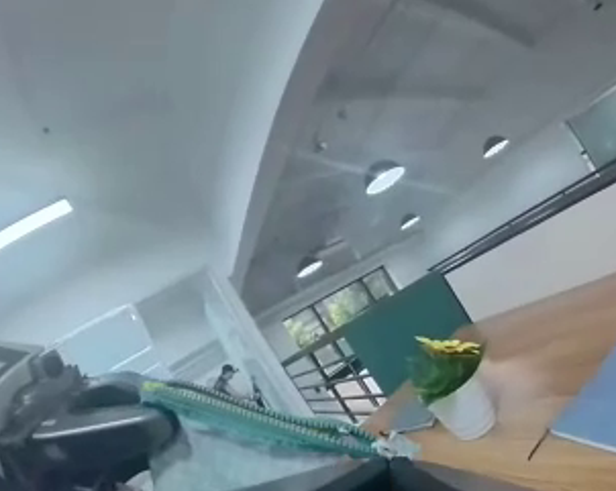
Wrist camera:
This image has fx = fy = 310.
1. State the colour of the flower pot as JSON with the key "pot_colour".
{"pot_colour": "white"}
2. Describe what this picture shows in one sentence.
A tilted view of a bright indoor space shows a teal zippered item in front of the camera, a small potted plant with yellow flowers on a wooden surface, and round lamps hanging from the ceiling.
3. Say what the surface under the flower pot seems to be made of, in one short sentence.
It seems to be made of wood.
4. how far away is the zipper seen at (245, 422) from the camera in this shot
0.16 metres
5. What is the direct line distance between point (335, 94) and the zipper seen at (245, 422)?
4.11 metres
